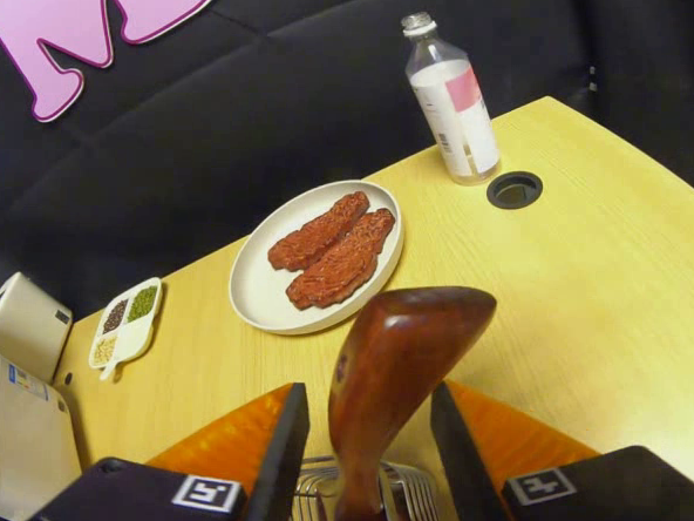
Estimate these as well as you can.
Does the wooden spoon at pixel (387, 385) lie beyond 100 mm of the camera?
no
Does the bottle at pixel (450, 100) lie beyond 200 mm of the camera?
yes
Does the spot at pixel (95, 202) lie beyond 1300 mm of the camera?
no
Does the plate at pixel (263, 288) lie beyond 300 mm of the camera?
yes
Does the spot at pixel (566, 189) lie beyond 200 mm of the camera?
yes
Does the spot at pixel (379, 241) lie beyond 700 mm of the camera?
no
